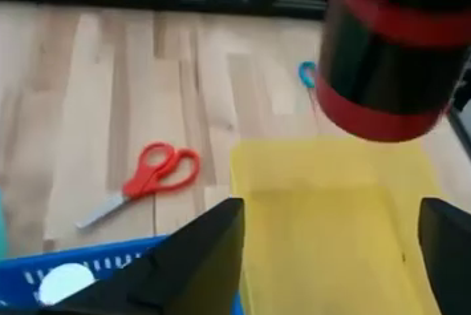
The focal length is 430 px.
required vertical end effector shift to the blue basket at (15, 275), wrist frame = 12.4 centimetres down
remaining end effector advance to the blue basket = 13.6 centimetres
end effector move to the yellow tray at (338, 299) (L/R, U/D, F/B) = 2.5 centimetres right, 20.1 centimetres down, 20.6 centimetres forward
lateral correction for the blue basket = left
